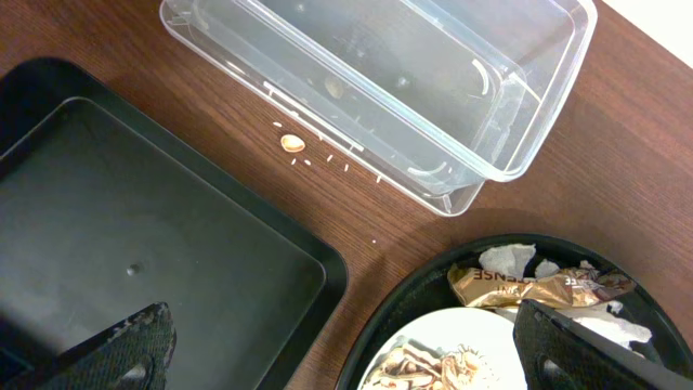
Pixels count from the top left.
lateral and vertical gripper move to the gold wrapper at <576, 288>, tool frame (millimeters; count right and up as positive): (185, -119)
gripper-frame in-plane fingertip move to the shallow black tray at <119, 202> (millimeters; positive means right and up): (-174, -49)
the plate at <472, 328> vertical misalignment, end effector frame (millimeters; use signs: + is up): -150
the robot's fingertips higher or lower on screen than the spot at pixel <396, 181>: lower
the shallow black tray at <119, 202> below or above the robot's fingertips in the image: above
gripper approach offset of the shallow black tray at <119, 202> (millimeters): 166
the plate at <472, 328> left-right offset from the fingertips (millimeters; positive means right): 102
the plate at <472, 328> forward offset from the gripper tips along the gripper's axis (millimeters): 137
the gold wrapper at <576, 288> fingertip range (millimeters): 266
